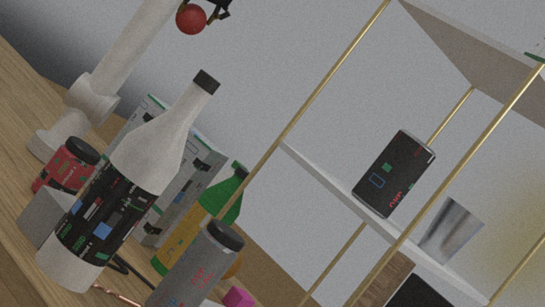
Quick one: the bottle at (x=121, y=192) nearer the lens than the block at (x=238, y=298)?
Yes

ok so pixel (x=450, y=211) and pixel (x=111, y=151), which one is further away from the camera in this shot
Pixel (x=111, y=151)

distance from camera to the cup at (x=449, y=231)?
Around 109.4 cm

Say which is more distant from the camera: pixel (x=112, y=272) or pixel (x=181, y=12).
Pixel (x=181, y=12)

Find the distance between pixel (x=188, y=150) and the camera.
Around 126.2 cm

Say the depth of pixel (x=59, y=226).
Around 91.8 cm

